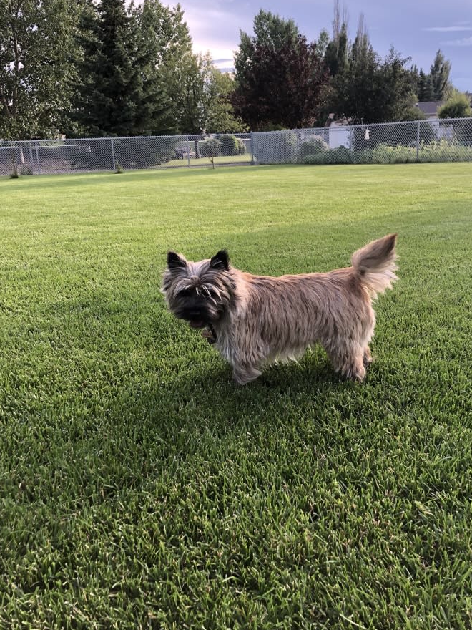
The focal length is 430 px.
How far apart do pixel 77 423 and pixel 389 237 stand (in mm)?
2142

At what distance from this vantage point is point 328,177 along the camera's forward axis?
1697cm

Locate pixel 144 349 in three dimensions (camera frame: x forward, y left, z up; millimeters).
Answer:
(3240, 692, -257)

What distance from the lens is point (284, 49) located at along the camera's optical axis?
1347 inches

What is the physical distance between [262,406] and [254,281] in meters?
0.82

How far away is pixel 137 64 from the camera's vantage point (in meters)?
32.0

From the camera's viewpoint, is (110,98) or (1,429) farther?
(110,98)

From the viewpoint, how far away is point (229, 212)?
9.06 m

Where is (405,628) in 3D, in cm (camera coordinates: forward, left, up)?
(130, -51, -95)

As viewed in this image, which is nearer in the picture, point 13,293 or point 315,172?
point 13,293

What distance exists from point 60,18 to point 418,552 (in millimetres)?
43701

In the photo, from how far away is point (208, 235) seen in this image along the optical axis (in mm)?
6805

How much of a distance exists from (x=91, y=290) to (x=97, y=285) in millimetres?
166

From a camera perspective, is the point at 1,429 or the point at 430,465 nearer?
the point at 430,465

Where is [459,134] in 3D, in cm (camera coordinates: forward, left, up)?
(2183, -1144, 921)

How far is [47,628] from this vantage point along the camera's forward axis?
53.6 inches

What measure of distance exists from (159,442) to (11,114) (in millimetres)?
41550

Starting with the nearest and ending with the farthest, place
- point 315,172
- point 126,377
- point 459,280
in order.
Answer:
point 126,377 < point 459,280 < point 315,172

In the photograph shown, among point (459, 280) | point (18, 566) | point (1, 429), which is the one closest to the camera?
point (18, 566)

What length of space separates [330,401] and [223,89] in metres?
55.3

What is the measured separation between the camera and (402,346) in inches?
124

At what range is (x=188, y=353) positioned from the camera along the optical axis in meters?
3.19

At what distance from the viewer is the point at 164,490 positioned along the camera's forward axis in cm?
191
